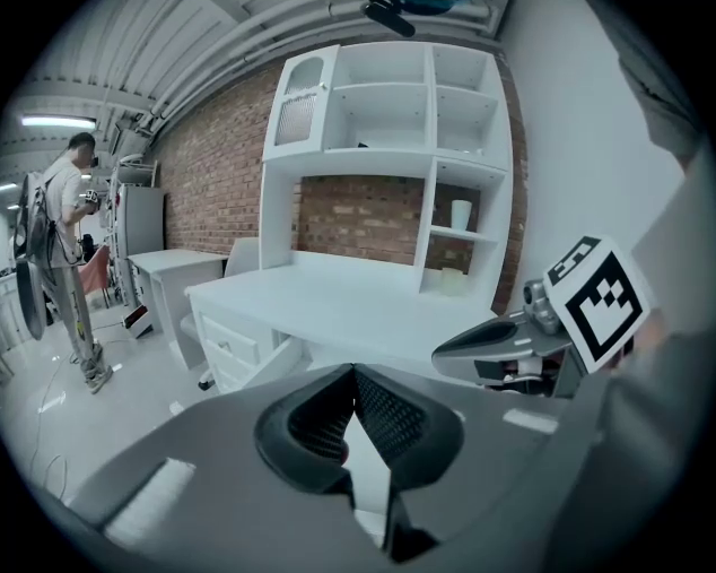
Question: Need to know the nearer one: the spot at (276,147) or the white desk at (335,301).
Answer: the white desk at (335,301)

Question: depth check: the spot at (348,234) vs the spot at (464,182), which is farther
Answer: the spot at (348,234)

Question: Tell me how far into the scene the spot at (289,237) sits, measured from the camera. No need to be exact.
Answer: around 0.91 metres

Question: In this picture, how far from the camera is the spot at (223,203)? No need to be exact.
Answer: around 1.09 metres

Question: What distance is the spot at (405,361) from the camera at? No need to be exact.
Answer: around 0.28 metres

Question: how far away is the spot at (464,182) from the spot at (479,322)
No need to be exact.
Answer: around 0.59 metres

